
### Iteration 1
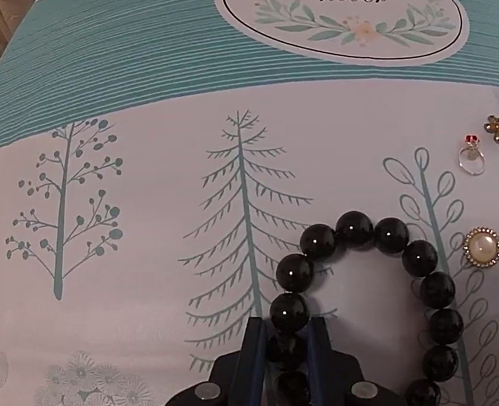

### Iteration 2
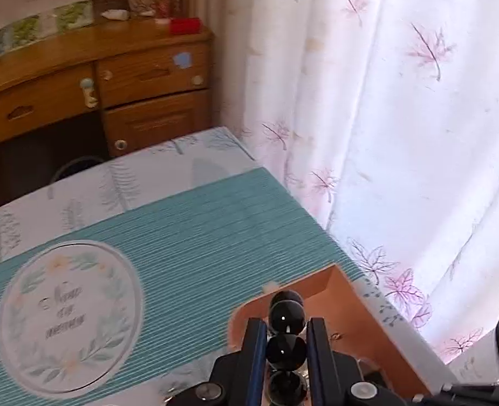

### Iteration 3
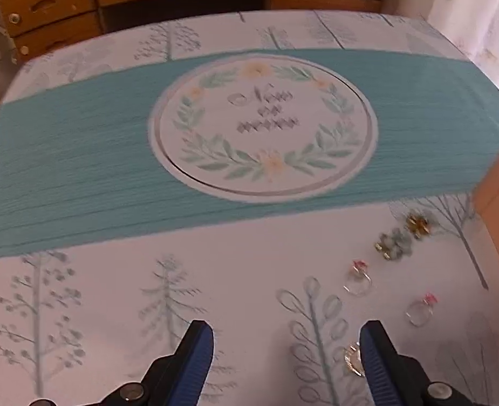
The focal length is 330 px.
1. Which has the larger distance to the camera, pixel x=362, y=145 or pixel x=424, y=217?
pixel x=362, y=145
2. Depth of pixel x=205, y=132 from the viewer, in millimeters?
280 mm
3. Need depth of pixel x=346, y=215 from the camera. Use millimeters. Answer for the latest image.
227 mm
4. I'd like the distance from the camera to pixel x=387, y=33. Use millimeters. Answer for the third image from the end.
190 mm
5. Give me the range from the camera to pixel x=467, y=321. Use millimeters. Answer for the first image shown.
115 mm
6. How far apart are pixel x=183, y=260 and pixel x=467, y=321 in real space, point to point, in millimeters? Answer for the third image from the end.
129 mm
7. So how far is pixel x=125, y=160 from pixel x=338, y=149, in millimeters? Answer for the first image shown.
109 mm
